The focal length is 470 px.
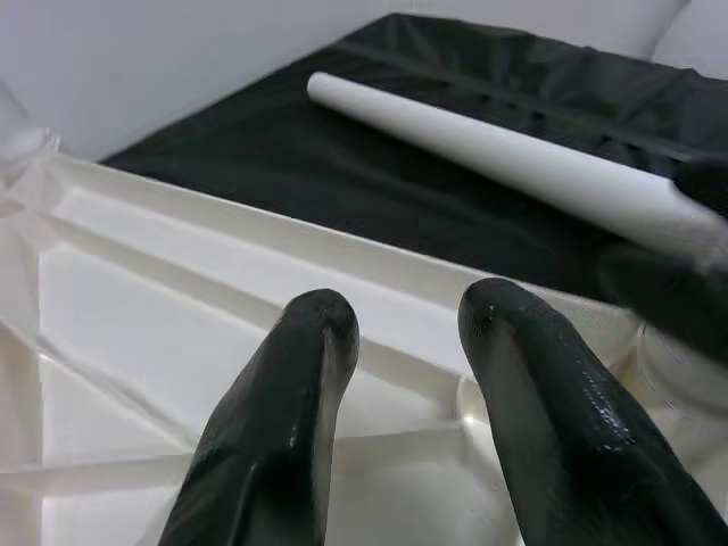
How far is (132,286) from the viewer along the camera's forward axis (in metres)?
0.258

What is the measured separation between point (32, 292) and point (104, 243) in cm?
4.7

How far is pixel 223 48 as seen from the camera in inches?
16.76

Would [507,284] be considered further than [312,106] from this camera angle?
No

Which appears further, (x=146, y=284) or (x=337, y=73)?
(x=337, y=73)

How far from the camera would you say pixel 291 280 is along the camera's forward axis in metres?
0.237

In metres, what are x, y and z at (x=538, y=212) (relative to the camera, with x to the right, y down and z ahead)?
(0.102, -0.036, 0.275)

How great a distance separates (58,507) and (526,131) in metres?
0.343

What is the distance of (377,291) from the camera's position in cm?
23.4

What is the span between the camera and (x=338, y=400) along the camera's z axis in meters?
0.081

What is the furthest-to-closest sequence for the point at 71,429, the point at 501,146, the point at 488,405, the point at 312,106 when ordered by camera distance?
the point at 312,106, the point at 501,146, the point at 71,429, the point at 488,405

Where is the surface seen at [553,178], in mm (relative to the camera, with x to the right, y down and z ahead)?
(100, -51, 248)

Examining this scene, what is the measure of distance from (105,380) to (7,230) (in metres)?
0.173

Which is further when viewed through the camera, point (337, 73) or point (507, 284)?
point (337, 73)

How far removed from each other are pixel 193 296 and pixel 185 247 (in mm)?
38

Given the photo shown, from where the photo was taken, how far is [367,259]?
244mm

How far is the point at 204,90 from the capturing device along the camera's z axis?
43.4 centimetres

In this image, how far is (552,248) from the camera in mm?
252

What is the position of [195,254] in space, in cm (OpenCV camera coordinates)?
(-9.8, -1.0, 26.1)

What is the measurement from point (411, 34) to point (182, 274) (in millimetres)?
387

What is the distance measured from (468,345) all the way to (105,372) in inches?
7.67

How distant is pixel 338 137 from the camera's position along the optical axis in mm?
374

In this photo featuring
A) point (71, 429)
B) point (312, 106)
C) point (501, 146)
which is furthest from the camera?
point (312, 106)
